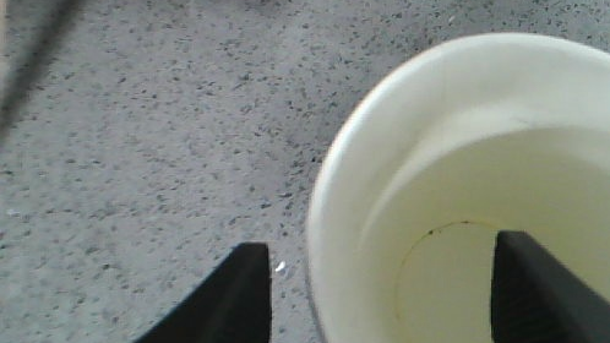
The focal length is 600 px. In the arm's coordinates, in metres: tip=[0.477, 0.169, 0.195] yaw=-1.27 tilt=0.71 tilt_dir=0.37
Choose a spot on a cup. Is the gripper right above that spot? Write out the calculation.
Cup: at (539, 224)
Going straight down, the gripper lands at: (385, 293)
Error right in the picture ≈ 0.049 m
Error up in the picture ≈ 0.023 m
Picture right, in the arm's axes = (cos(yaw), sin(yaw)) = (cos(-1.27), sin(-1.27)) = (0.296, -0.955)
Picture up, in the arm's axes = (-sin(yaw), cos(yaw)) = (0.955, 0.296)
Move = error right × picture right + error up × picture up = 0.049 × (0.296, -0.955) + 0.023 × (0.955, 0.296) = (0.036, -0.040) m
Goal = tip + move = (0.477, 0.169) + (0.036, -0.040) = (0.513, 0.129) m
Distance to move = √(0.036² + (-0.040)²) = 0.054 m
Lined up (within 0.02 m)? 0.054 ≥ 0.02, so no
